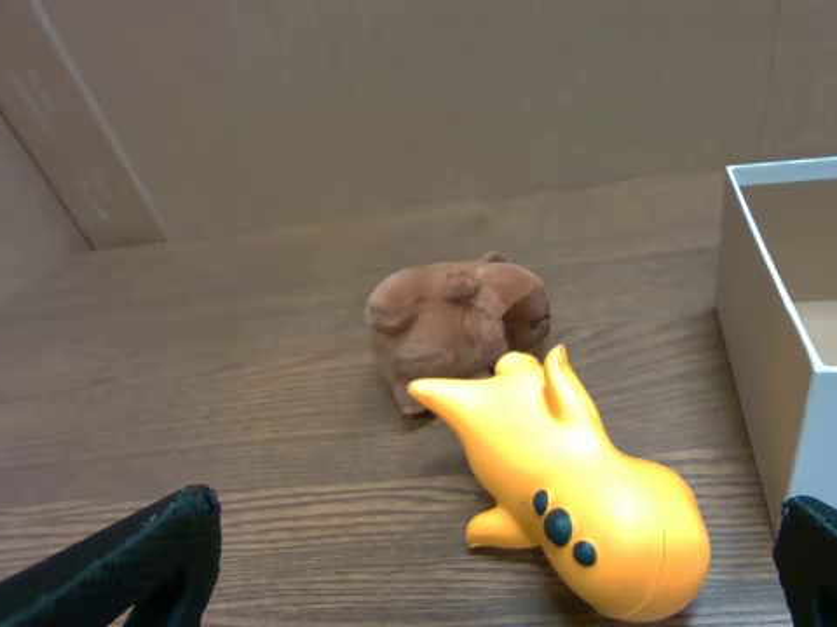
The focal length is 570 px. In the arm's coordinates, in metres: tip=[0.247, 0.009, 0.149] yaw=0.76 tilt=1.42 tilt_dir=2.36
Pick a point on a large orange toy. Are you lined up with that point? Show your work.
Large orange toy: pixel (597, 505)
Where the gripper would land if it went straight down: below the picture
Gap right in the picture ~ 0.022 m
Gap up in the picture ~ 0.069 m
Picture right, in the arm's axes = (cos(yaw), sin(yaw)) = (cos(0.76), sin(0.76)) = (0.725, 0.689)
Picture up, in the arm's axes = (-sin(yaw), cos(yaw)) = (-0.689, 0.725)
Move = gap right * picture right + gap up * picture up = 0.022 * (0.725, 0.689) + 0.069 * (-0.689, 0.725) = (-0.032, 0.065) m
Target = tip + move = (0.247, 0.009) + (-0.032, 0.065) = (0.215, 0.074) m
Length of the move = sqrt((-0.032)**2 + 0.065**2) = 0.072 m
Lined up (within 0.02 m)? 0.072 >= 0.02, so no
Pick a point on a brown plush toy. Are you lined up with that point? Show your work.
Brown plush toy: pixel (457, 312)
Where the gripper would land if it went straight down: below the picture
Gap right in the picture ~ -0.041 m
Gap up in the picture ~ 0.210 m
Picture right, in the arm's axes = (cos(yaw), sin(yaw)) = (cos(0.76), sin(0.76)) = (0.725, 0.689)
Picture up, in the arm's axes = (-sin(yaw), cos(yaw)) = (-0.689, 0.725)
Move = gap right * picture right + gap up * picture up = -0.041 * (0.725, 0.689) + 0.210 * (-0.689, 0.725) = (-0.174, 0.124) m
Target = tip + move = (0.247, 0.009) + (-0.174, 0.124) = (0.073, 0.133) m
Length of the move = sqrt((-0.174)**2 + 0.124**2) = 0.214 m
Lined up (within 0.02 m)? 0.214 >= 0.02, so no
